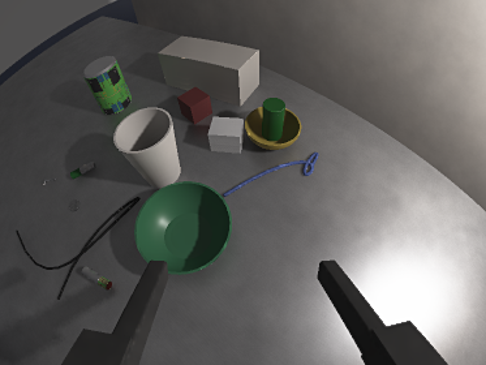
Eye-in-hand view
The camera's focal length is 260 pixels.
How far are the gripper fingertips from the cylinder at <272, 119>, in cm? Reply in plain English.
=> The cylinder at <272, 119> is located 28.2 centimetres from the end effector's fingertips.
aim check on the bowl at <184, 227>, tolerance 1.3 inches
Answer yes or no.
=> No.
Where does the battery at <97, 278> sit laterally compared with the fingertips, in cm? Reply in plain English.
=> Relative to the jaws, the side-to-side position of the battery at <97, 278> is 19.2 centimetres left.
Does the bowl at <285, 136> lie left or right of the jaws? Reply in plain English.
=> Relative to the end effector, the bowl at <285, 136> falls on the right.
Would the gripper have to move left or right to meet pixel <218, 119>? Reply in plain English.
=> With the gripper as reference, pixel <218, 119> sits to the left.
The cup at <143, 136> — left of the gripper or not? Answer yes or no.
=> Yes.
